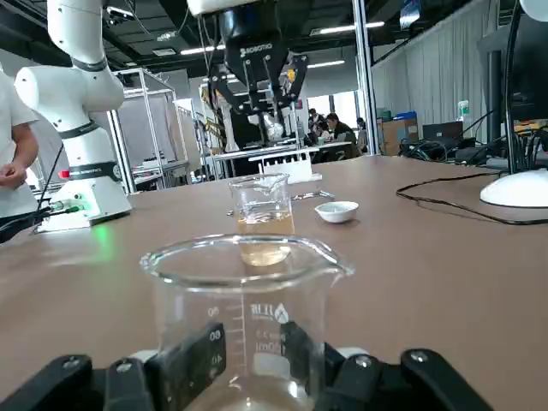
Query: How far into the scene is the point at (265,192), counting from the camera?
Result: Approximately 0.385 metres
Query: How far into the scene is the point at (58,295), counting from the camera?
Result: Approximately 0.396 metres
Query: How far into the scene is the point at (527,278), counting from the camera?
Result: Approximately 0.275 metres
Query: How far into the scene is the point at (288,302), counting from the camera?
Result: Approximately 0.110 metres
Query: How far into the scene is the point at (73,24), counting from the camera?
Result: Approximately 0.779 metres
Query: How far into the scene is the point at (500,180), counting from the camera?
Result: Approximately 0.530 metres
